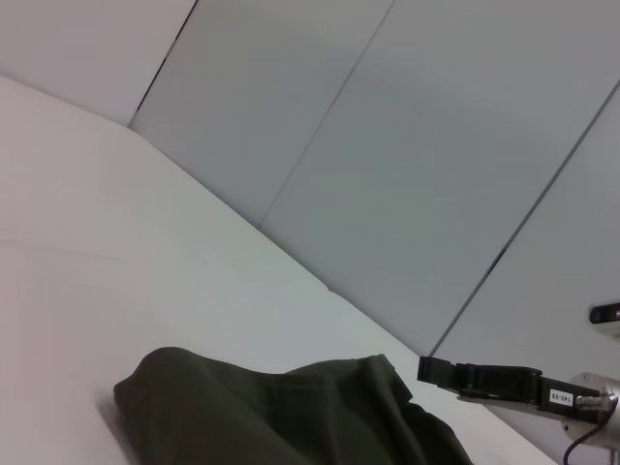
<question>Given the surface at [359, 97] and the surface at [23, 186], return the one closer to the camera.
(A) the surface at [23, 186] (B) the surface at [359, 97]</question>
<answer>(A)</answer>
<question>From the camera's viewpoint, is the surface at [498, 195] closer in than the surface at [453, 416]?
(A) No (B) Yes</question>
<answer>(A)</answer>
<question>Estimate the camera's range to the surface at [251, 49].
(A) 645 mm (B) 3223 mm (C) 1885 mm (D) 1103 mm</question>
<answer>(D)</answer>
